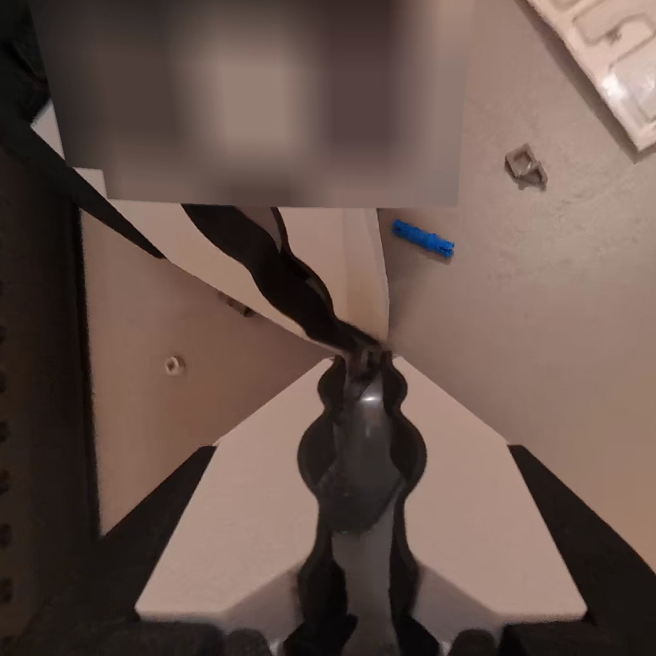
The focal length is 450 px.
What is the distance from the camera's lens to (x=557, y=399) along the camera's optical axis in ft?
0.439

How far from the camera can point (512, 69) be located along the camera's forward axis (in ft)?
0.556

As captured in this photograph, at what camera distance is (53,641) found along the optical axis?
5.6cm

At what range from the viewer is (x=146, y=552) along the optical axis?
69 mm

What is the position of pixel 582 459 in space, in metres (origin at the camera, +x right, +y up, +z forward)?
(0.079, -0.041, 0.126)

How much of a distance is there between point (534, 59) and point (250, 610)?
0.190m

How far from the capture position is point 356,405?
0.157 meters

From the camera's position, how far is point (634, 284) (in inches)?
5.29

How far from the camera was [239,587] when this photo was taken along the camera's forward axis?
6.2cm

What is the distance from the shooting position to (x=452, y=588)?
5.9 cm

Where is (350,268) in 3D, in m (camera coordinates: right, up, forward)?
(0.007, 0.015, 0.125)

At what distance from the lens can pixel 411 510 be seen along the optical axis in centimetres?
7.4

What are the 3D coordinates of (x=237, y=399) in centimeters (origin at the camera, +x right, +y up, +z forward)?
(-3.6, -3.1, 18.0)
